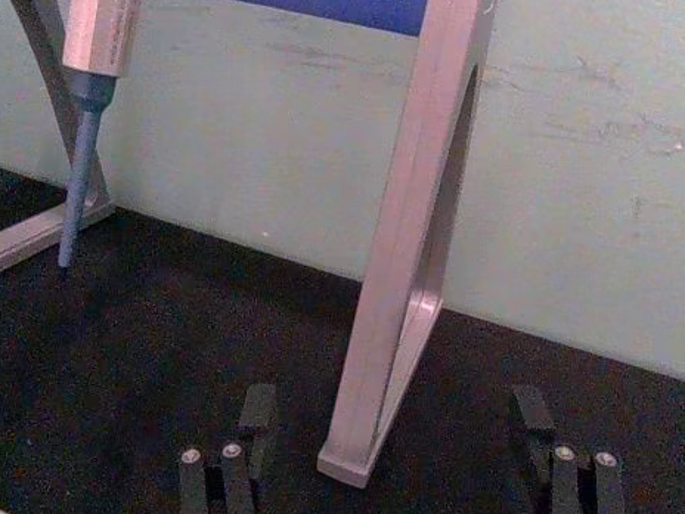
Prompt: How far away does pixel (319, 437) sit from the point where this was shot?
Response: approximately 31.3 centimetres

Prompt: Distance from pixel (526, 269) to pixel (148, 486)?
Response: approximately 26.4 centimetres

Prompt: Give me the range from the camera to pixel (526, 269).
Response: approximately 39.6 centimetres

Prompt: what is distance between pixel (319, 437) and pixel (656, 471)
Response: approximately 18.4 centimetres

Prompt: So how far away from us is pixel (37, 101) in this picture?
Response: approximately 49.2 centimetres

